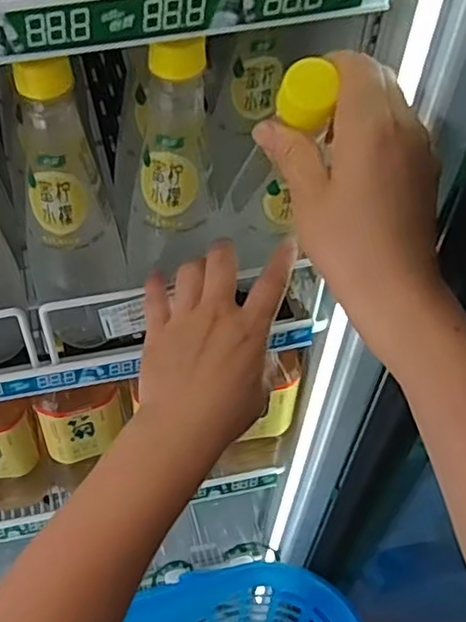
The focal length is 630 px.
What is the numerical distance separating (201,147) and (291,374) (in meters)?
0.266

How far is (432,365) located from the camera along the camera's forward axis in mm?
304

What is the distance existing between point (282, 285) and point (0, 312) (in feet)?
0.632

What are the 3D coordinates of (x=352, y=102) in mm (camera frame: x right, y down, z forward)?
(54, -96, 325)

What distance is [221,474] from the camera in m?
0.699

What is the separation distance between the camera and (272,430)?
64.0 cm

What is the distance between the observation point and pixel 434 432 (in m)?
0.316

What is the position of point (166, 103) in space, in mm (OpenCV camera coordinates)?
(-40, -115, 374)

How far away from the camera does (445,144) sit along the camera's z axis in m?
0.375

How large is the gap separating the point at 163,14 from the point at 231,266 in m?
0.148

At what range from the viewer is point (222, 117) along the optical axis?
49.0cm

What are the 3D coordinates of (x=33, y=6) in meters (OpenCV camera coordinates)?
(-0.091, -0.136, 0.294)

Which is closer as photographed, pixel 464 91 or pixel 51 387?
pixel 464 91

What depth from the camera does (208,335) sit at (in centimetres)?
38.2

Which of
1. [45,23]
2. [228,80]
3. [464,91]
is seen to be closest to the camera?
[45,23]

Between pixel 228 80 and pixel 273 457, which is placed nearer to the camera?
pixel 228 80

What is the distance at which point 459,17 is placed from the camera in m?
0.350

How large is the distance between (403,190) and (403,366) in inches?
3.23

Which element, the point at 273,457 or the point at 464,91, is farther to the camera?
the point at 273,457

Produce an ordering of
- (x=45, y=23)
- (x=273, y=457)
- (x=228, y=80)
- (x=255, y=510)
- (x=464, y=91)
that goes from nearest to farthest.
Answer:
1. (x=45, y=23)
2. (x=464, y=91)
3. (x=228, y=80)
4. (x=273, y=457)
5. (x=255, y=510)

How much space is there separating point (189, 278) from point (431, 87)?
0.545ft

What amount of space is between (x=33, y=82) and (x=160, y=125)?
0.076m

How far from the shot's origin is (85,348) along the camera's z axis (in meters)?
0.493
